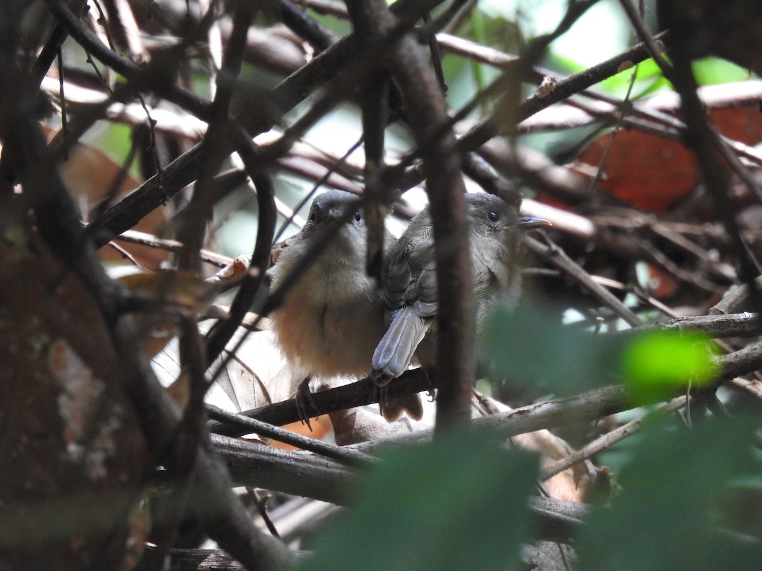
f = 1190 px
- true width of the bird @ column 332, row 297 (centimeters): 6
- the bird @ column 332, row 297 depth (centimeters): 63
